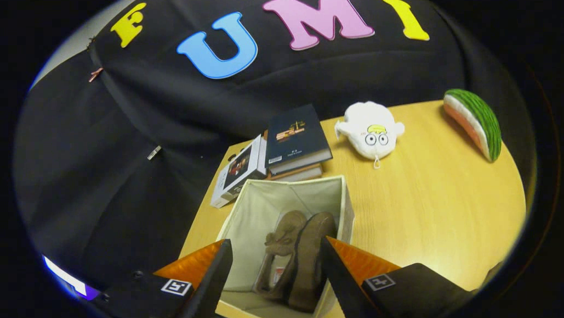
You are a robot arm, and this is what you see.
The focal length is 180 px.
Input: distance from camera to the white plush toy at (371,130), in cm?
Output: Looks like 42.1 centimetres.
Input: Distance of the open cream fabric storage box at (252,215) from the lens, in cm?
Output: Roughly 36.2 centimetres.
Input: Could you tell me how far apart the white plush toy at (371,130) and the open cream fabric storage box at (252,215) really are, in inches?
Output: About 14.7 inches, straight-line.
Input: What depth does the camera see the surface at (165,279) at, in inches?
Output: Estimated at 2.3 inches.
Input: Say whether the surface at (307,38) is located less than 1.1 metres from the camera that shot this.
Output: yes
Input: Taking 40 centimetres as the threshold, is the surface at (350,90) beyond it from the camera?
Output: yes
